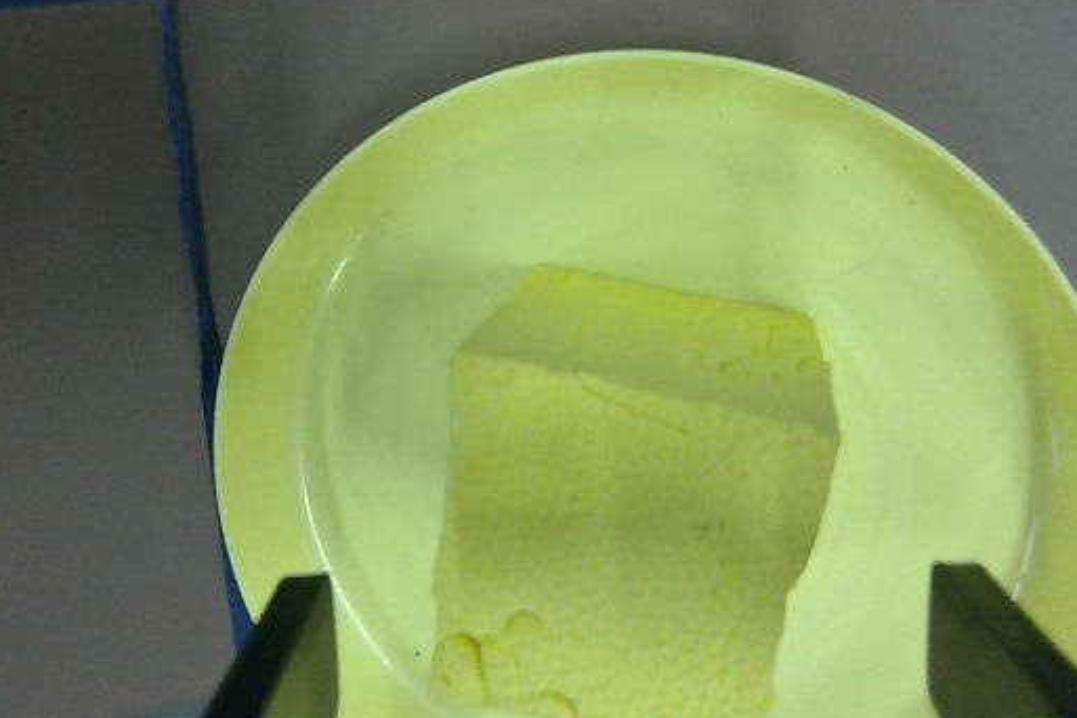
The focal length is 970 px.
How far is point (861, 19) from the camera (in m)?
0.20
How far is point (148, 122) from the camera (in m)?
0.23
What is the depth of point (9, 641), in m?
0.27
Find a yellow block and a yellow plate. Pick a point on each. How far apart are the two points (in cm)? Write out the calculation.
Yellow block: at (632, 515), depth ≈ 18.2 cm
Yellow plate: at (719, 135), depth ≈ 19.7 cm
Offset across the image ≈ 7.5 cm
Depth offset = 19.7 - 18.2 = 1.5 cm
Distance = √(offset across the image² + depth offset²) = √(7.5² + 1.5²) = 7.6 cm
